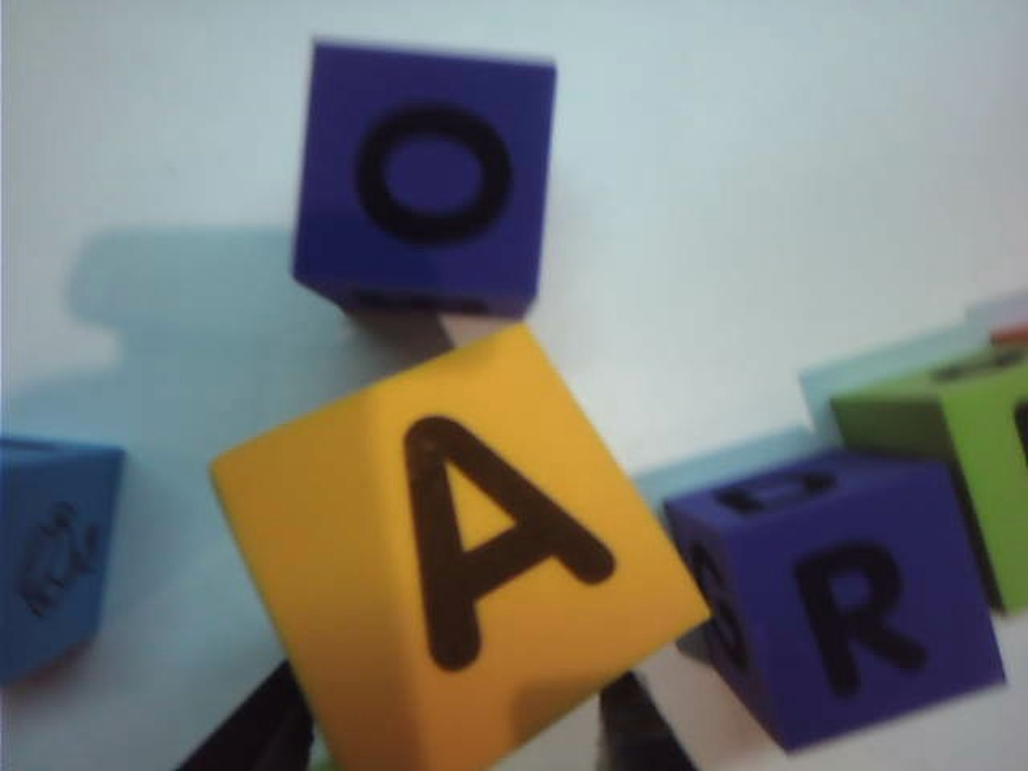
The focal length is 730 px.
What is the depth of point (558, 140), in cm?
20.3
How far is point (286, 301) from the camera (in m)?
0.20
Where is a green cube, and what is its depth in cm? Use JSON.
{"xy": [958, 413], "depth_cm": 15.4}
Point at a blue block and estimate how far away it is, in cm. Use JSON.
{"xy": [829, 561], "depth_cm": 15.0}
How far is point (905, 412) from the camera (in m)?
0.17
